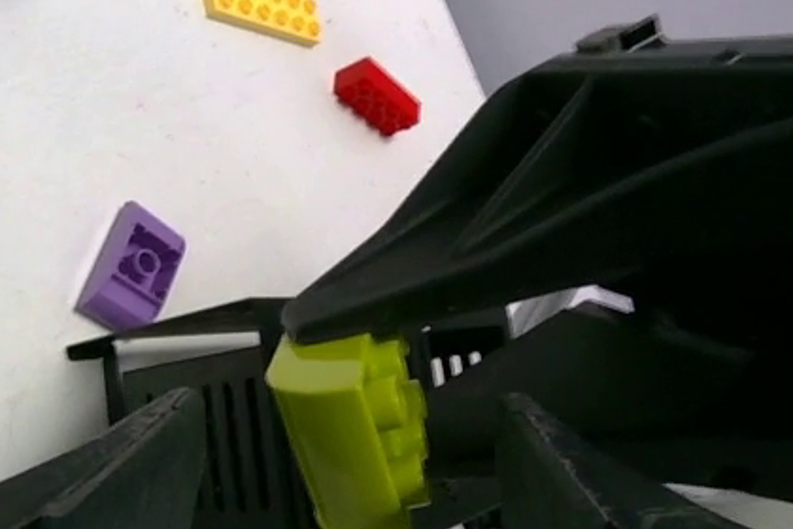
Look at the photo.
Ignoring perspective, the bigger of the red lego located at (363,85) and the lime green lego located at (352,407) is the red lego.
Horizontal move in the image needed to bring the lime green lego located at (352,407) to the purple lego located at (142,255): left.
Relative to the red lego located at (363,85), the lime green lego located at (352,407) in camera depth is closer.
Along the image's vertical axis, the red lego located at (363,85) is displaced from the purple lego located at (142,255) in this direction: up.
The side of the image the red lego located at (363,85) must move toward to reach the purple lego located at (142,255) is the left.
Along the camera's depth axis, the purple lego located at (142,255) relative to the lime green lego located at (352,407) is farther.
